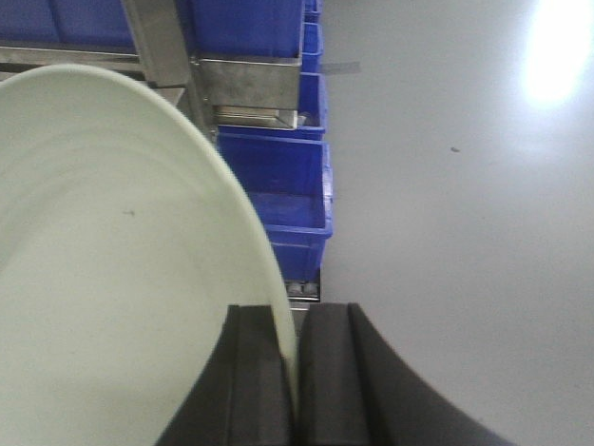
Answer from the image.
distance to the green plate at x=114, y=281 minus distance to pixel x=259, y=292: 0.05m
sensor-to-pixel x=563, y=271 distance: 1.33m
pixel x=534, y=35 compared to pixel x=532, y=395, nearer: pixel x=532, y=395
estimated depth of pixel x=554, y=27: 2.41m
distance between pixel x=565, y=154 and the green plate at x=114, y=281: 1.83m
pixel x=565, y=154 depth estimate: 1.67m
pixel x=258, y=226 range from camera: 0.12m
